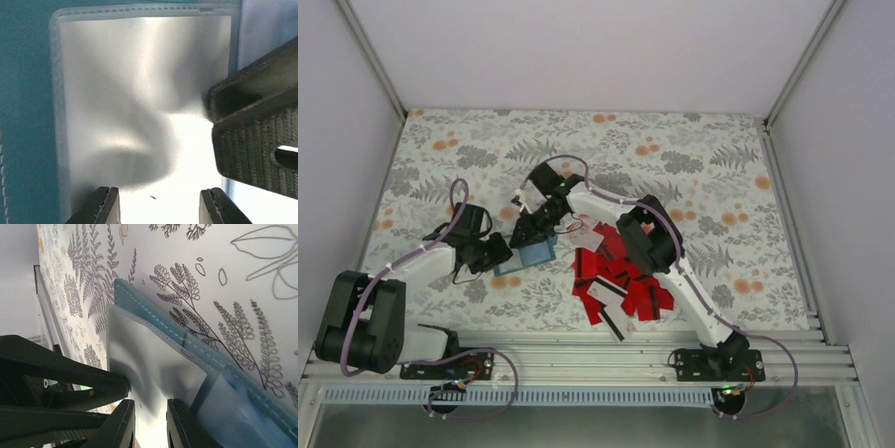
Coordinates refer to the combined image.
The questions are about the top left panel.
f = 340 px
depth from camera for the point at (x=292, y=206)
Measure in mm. 150
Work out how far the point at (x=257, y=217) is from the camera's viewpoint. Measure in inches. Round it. 6
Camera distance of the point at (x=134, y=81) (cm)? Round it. 10
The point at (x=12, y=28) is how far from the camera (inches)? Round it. 3
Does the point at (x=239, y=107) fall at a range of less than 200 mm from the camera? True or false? true
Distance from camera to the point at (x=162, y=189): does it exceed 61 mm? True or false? true
